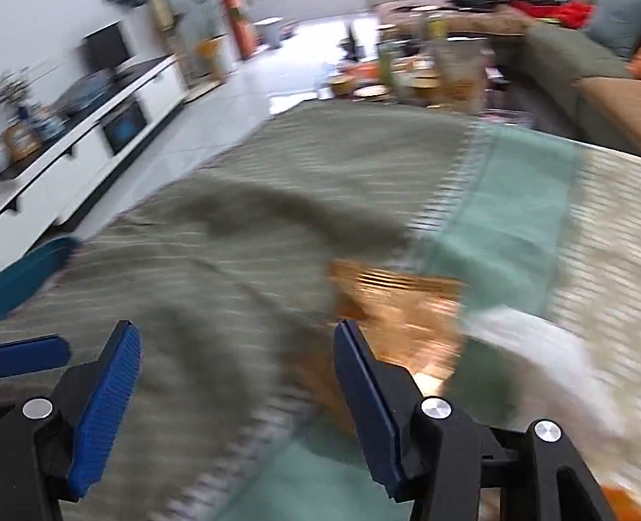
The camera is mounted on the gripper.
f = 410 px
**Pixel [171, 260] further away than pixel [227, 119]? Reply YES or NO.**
NO.

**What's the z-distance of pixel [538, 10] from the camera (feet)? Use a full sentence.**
Pixel [538, 10] has a depth from the camera of 6.1 feet.

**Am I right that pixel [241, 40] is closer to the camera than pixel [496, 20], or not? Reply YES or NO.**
NO.

